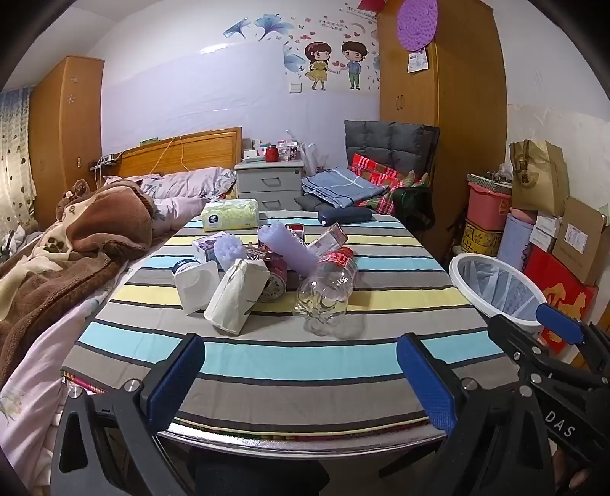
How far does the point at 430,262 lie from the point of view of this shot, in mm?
394 mm
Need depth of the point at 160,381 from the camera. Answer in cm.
6.7 cm
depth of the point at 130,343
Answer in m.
0.216 m
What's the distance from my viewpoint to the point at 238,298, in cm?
24.3 cm
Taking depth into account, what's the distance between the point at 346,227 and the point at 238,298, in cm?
36.4 cm
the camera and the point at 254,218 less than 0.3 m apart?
nope
